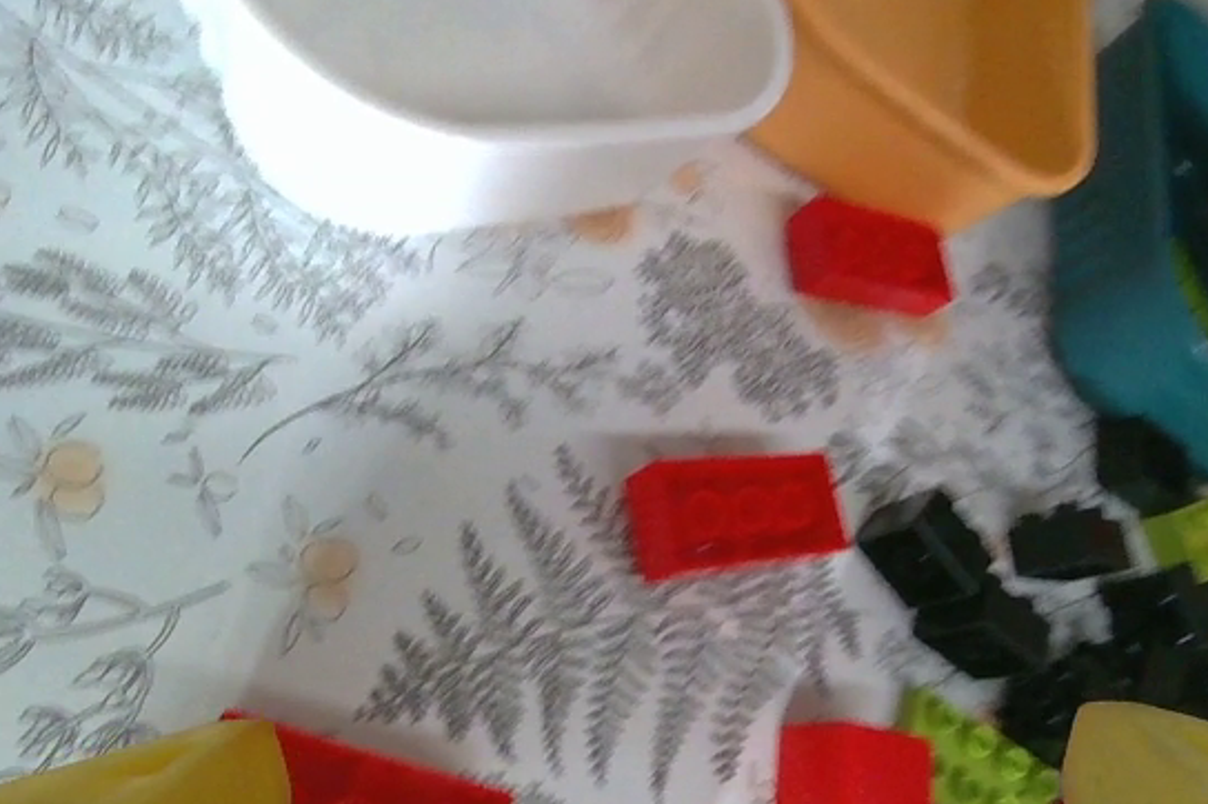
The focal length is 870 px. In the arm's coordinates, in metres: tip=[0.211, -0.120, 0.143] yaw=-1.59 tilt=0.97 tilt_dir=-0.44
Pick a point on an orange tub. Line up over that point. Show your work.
Orange tub: pixel (949, 136)
Going straight down, the gripper lands at: (408, 781)
Gap right in the image ~ 0.149 m
Gap up in the image ~ 0.202 m
Image right, in the arm's axes = (cos(yaw), sin(yaw)) = (cos(-1.59), sin(-1.59)) = (-0.019, -1.000)
Image up, in the arm's axes = (-sin(yaw), cos(yaw)) = (1.000, -0.019)
Move = gap right * image right + gap up * image up = 0.149 * (-0.019, -1.000) + 0.202 * (1.000, -0.019) = (0.199, -0.153) m
New position = tip + move = (0.211, -0.120) + (0.199, -0.153) = (0.410, -0.273) m
Distance to move = sqrt(0.199**2 + (-0.153)**2) = 0.251 m
Lined up already (within 0.02 m)? 0.251 >= 0.02, so no
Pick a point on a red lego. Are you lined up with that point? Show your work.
Red lego: pixel (718, 514)
Going straight down, the gripper lands at: (408, 781)
Gap right in the image ~ 0.081 m
Gap up in the image ~ 0.072 m
Image right, in the arm's axes = (cos(yaw), sin(yaw)) = (cos(-1.59), sin(-1.59)) = (-0.019, -1.000)
Image up, in the arm's axes = (-sin(yaw), cos(yaw)) = (1.000, -0.019)
Move = gap right * image right + gap up * image up = 0.081 * (-0.019, -1.000) + 0.072 * (1.000, -0.019) = (0.070, -0.082) m
New position = tip + move = (0.211, -0.120) + (0.070, -0.082) = (0.281, -0.202) m
Distance to move = sqrt(0.070**2 + (-0.082)**2) = 0.108 m
Lined up (within 0.02 m)? 0.108 >= 0.02, so no
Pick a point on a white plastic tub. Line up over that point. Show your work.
White plastic tub: pixel (431, 65)
Going straight down, the gripper lands at: (408, 781)
Gap right in the image ~ -0.011 m (as if seen from straight overhead; perspective puts the point's pixel right of the landing spot)
Gap up in the image ~ 0.208 m
Image right, in the arm's axes = (cos(yaw), sin(yaw)) = (cos(-1.59), sin(-1.59)) = (-0.019, -1.000)
Image up, in the arm's axes = (-sin(yaw), cos(yaw)) = (1.000, -0.019)
Move = gap right * image right + gap up * image up = -0.011 * (-0.019, -1.000) + 0.208 * (1.000, -0.019) = (0.208, 0.007) m
New position = tip + move = (0.211, -0.120) + (0.208, 0.007) = (0.419, -0.113) m
Distance to move = sqrt(0.208**2 + 0.007**2) = 0.208 m
Lined up already (within 0.02 m)? 0.208 >= 0.02, so no
